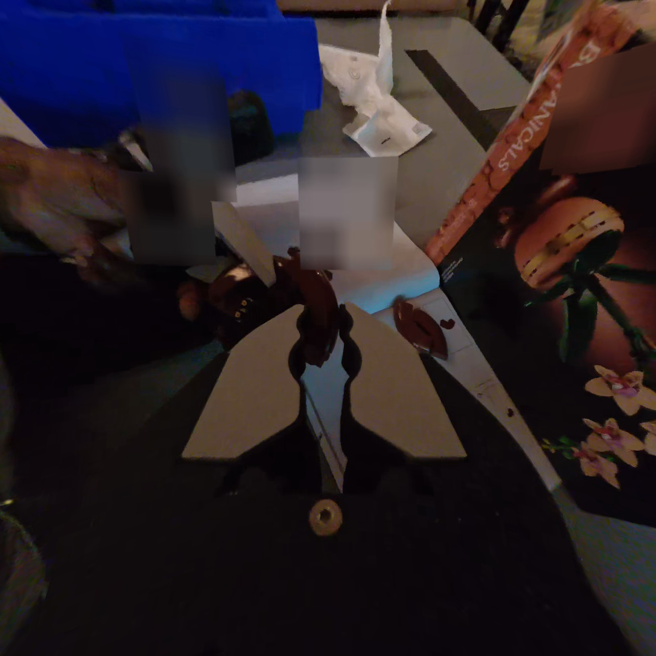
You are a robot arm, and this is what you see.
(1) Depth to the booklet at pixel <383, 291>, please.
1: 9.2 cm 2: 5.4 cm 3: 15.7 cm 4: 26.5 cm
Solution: 4
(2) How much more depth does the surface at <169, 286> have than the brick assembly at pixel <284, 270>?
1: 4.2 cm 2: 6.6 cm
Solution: 1
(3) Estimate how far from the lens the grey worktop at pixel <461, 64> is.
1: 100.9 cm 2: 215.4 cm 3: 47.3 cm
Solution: 3
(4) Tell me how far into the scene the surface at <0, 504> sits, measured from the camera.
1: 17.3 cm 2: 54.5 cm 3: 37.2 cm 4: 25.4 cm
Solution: 1
